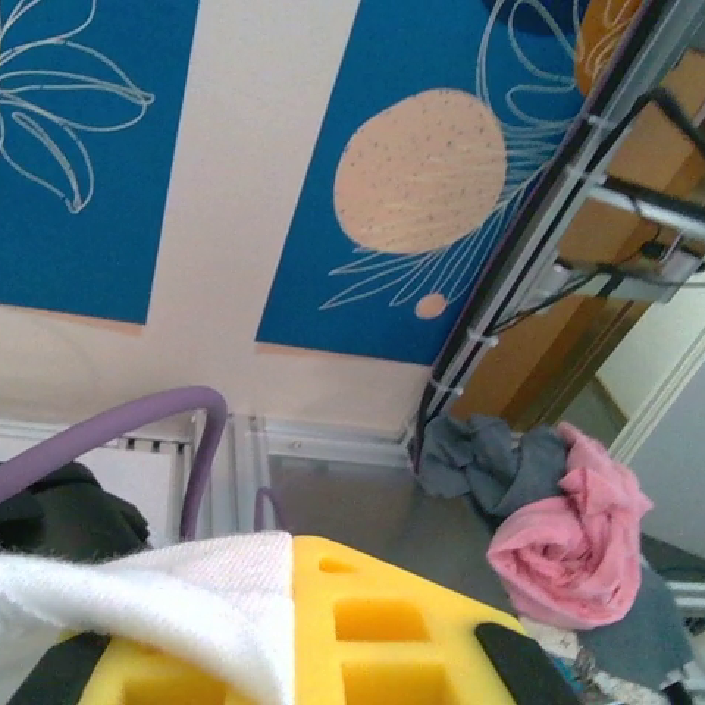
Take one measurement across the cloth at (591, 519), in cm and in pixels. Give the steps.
Actual size ≈ 20.8 cm
Opposite edges: (534, 618), (623, 467)
Apparent size = √((623 - 534)² + (618 - 467)²) = 175 px
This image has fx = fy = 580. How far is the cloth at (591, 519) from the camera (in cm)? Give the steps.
Depth = focal length · actual size / apparent size = 580 · 20.8 / 175 = 68.9 cm
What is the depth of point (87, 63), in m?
0.46
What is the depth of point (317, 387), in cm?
72.9
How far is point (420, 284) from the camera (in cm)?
64.5
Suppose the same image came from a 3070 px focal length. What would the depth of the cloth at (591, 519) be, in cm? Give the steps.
Depth = focal length · actual size / apparent size = 3070 · 20.8 / 175 = 364.9 cm
